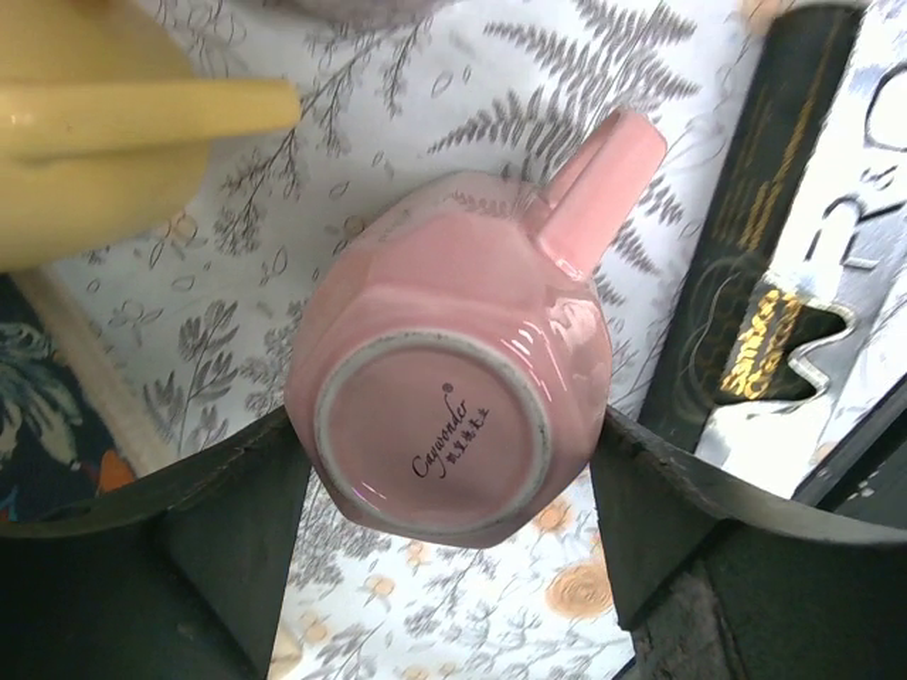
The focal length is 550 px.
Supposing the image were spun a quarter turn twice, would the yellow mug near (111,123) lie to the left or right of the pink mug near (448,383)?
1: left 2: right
2
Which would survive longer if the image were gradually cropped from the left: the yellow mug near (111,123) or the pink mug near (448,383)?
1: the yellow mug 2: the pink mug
2
